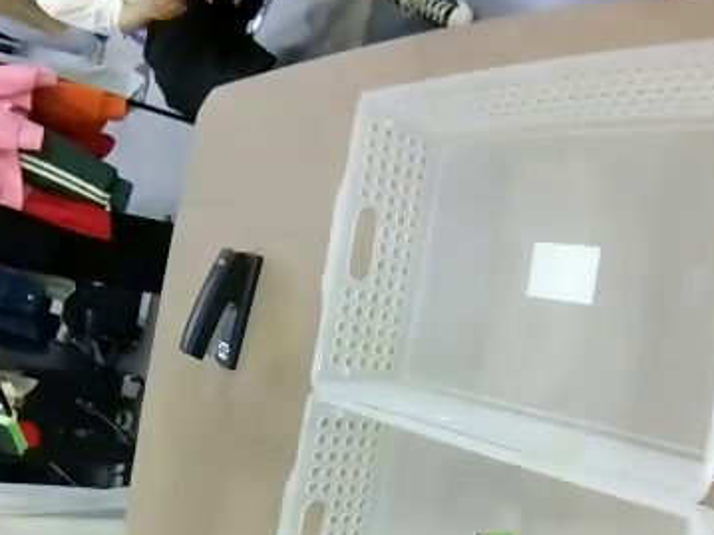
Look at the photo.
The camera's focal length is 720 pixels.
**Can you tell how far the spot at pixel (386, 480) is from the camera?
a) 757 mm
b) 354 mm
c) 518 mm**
c) 518 mm

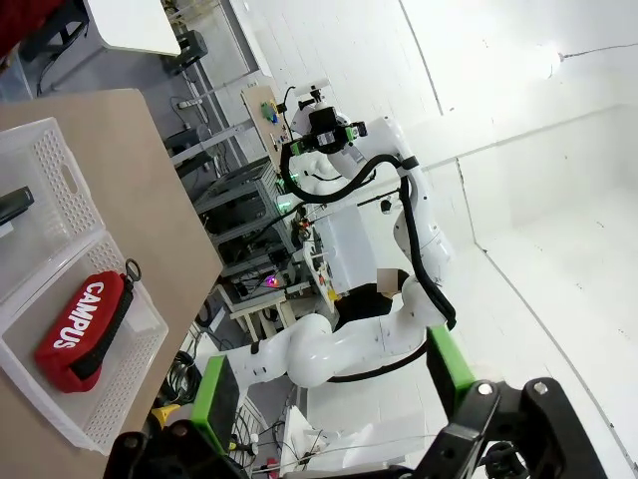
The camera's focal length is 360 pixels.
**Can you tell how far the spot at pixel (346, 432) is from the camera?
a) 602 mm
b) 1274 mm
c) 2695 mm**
b) 1274 mm

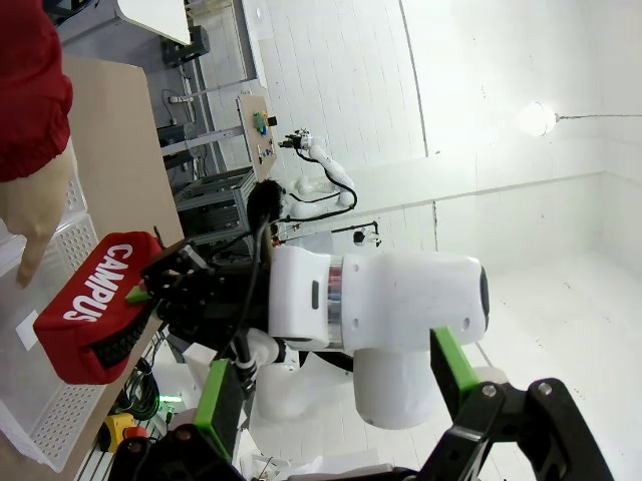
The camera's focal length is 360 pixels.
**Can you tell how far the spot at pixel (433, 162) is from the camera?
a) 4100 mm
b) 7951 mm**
a) 4100 mm

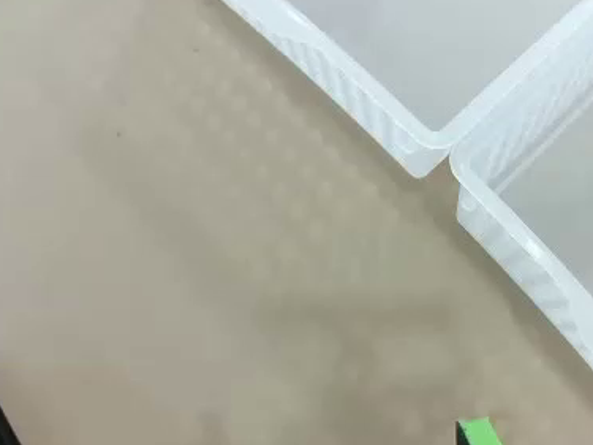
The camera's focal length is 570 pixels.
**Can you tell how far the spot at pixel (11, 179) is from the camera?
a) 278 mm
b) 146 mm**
a) 278 mm

